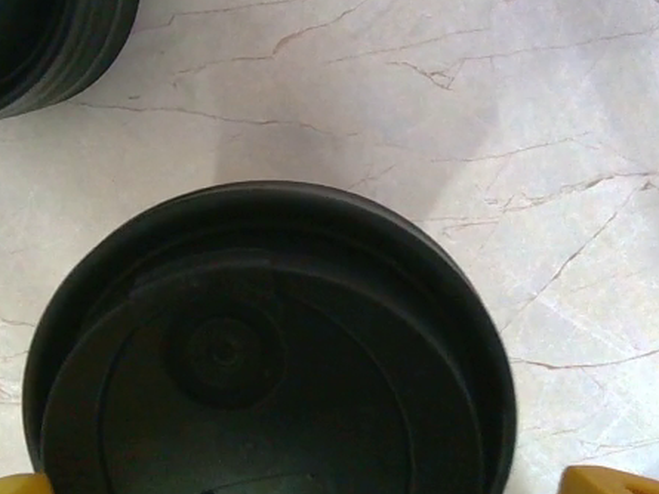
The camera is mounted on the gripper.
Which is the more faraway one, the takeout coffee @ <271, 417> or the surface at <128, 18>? The surface at <128, 18>.
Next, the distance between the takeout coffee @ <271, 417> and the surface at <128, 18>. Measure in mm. 151 millimetres.
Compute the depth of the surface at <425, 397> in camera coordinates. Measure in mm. 76 millimetres.
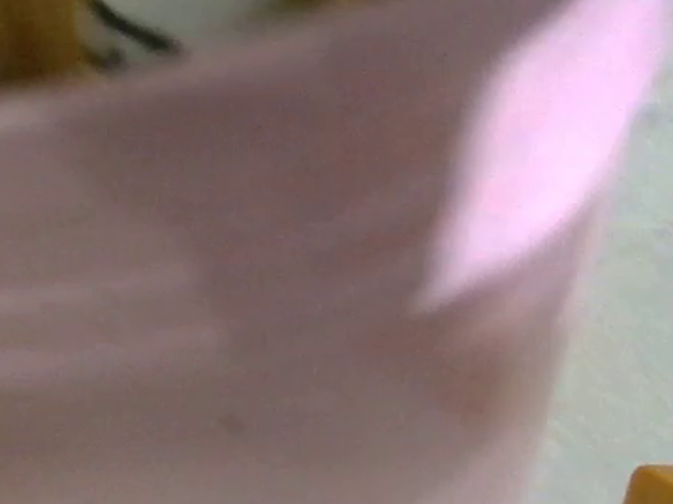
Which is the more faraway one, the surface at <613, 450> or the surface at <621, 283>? The surface at <621, 283>.
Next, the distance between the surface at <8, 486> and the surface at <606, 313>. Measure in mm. 183 millimetres.
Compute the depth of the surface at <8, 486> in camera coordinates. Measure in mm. 63 millimetres.
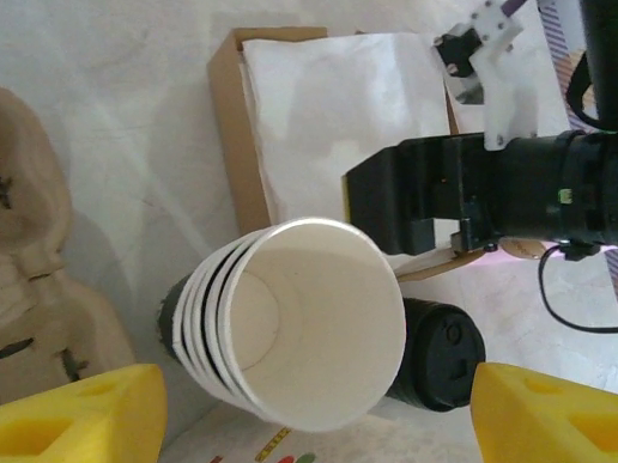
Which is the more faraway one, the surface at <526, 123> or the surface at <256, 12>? The surface at <256, 12>.
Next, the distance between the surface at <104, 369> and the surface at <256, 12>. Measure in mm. 325 millimetres.
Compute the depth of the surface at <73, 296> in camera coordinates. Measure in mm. 252 millimetres.
